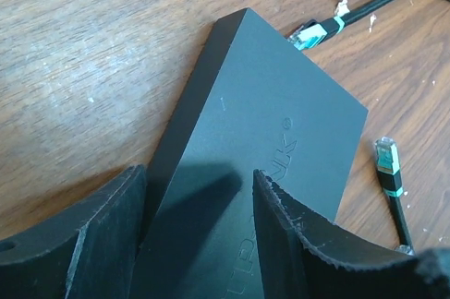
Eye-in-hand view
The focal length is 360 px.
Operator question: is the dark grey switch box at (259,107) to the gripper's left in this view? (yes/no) No
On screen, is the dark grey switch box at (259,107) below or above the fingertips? Above
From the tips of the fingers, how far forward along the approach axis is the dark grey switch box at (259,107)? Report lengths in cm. 3.0 cm
